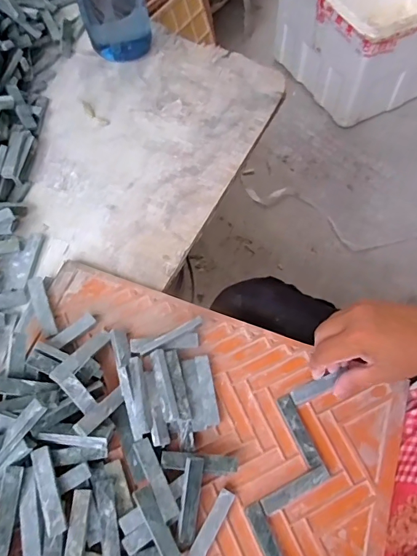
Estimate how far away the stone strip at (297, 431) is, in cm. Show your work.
Endpoints: (282, 396), (317, 466)
True size ≈ 6.9 cm
Size in pixels = sqrt((317 - 282)^2 + (466 - 396)^2) = 78 px
Focal length ≈ 430 px
Depth = focal length * true size / size in pixels = 430 * 6.9 / 78 = 38.0 cm
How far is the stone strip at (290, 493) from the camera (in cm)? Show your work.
Endpoints: (263, 509), (327, 470)
True size ≈ 6.3 cm
Size in pixels = sqrt((327 - 263)^2 + (509 - 470)^2) = 75 px
Depth = focal length * true size / size in pixels = 430 * 6.3 / 75 = 36.1 cm
